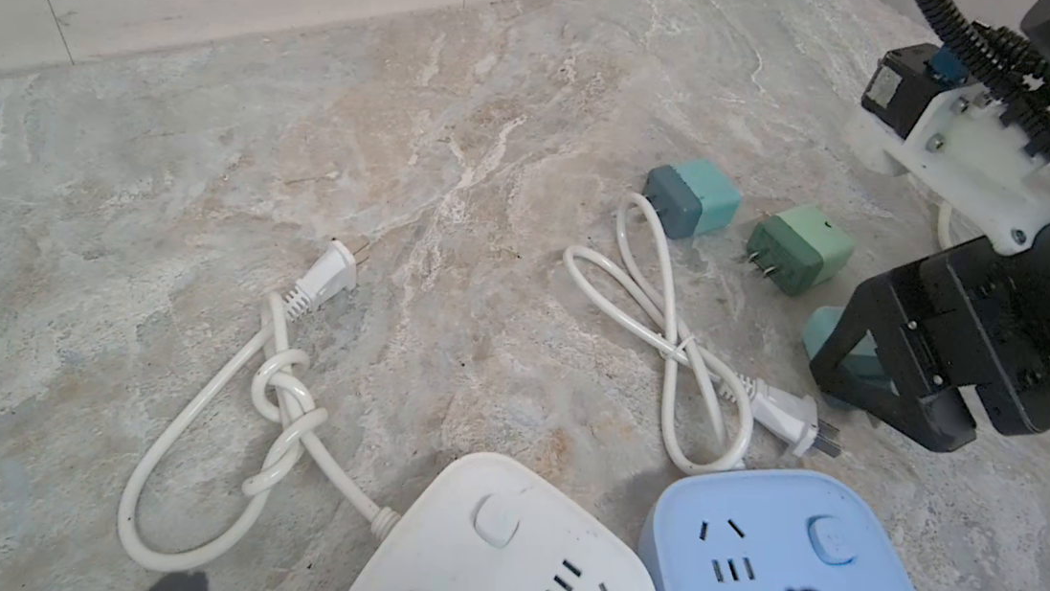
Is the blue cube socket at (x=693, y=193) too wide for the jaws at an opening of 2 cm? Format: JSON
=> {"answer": true}
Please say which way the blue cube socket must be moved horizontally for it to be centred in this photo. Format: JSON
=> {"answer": "left"}
